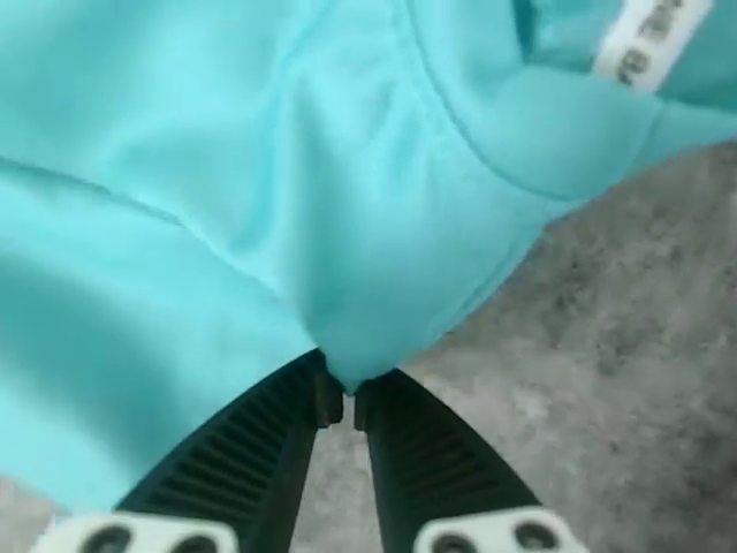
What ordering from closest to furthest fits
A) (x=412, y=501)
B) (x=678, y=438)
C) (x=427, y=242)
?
(x=412, y=501) → (x=427, y=242) → (x=678, y=438)

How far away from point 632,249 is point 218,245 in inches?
3.66

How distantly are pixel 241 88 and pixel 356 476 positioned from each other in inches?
4.10

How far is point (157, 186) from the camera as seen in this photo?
11.3 centimetres

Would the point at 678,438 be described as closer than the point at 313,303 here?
No

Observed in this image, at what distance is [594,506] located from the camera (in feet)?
0.490

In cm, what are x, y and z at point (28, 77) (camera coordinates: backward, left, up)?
(-10.4, 7.1, 4.0)

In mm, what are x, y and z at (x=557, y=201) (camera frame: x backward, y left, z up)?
(-104, -36, 15)

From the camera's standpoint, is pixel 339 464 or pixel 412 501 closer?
pixel 412 501

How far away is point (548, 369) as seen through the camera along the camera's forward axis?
13.0 centimetres

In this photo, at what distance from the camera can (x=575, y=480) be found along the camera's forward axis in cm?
14.5

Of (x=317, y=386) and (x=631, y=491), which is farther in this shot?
(x=631, y=491)

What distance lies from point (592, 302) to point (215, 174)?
0.296 ft

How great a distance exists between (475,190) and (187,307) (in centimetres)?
7.2

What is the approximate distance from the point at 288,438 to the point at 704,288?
0.099 meters

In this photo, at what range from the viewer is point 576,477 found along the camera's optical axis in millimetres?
145

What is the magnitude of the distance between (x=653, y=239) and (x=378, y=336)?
0.214ft

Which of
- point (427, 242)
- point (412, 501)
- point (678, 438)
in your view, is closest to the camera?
point (412, 501)

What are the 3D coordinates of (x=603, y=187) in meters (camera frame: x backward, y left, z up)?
(-0.104, -0.045, 0.018)

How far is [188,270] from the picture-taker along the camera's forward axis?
0.120 m

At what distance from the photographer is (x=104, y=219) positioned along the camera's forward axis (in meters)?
0.115

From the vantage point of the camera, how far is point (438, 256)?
0.109 metres

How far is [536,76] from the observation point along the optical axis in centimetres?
9.6
